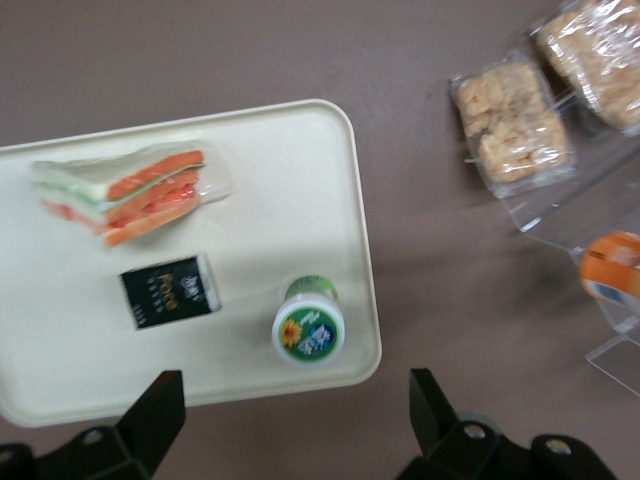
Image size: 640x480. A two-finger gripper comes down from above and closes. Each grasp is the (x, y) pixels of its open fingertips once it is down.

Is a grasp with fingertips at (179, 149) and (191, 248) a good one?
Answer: No

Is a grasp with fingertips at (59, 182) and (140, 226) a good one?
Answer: No

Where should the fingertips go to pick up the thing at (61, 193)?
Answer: [[92, 159], [108, 248]]

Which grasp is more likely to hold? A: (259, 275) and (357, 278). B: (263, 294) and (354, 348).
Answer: B

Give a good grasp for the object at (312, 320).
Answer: [[263, 315], [355, 325]]

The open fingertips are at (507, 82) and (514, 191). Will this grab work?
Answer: No

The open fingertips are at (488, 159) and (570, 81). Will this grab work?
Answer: No

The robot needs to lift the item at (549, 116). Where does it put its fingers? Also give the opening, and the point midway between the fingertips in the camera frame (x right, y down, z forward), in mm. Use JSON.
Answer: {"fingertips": [[462, 150], [563, 113]], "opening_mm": 88, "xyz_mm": [156, -90, 317]}

